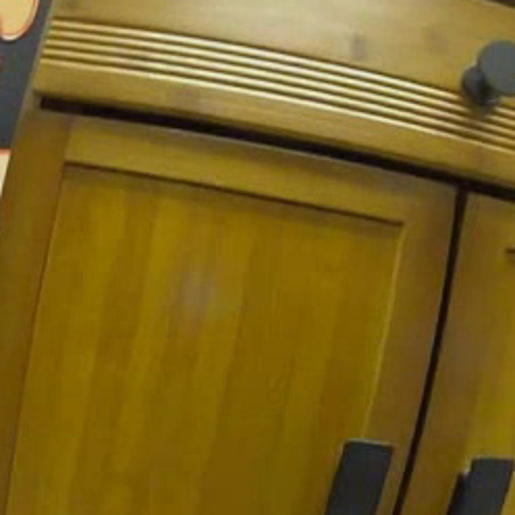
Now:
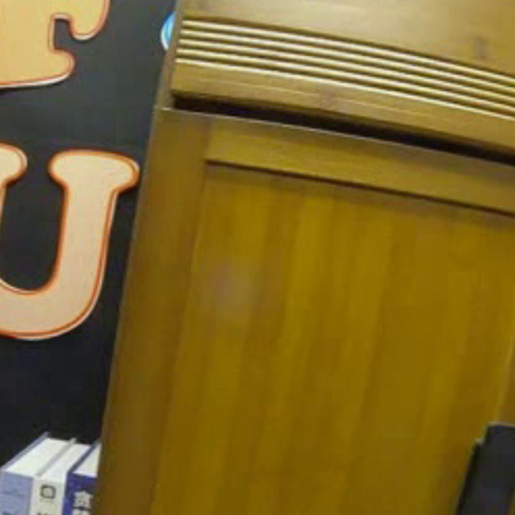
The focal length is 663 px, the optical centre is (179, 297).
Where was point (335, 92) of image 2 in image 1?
[199, 93]
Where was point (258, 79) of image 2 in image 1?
[121, 80]
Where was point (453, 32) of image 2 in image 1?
[332, 32]
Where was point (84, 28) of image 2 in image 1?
[11, 28]
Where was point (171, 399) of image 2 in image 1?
[24, 401]
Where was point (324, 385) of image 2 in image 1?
[178, 390]
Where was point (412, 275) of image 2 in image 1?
[272, 280]
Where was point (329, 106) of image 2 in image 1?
[191, 107]
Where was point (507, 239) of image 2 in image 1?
[379, 246]
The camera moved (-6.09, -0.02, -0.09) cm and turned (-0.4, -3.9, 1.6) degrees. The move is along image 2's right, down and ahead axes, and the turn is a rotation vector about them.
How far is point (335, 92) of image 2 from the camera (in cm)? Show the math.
Match in image 1: (199, 93)
Lens distortion: too large to triangulate
Depth: about 38.2 cm
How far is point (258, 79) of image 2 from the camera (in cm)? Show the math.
Match in image 1: (121, 80)
Lens distortion: too large to triangulate
Depth: about 38.4 cm
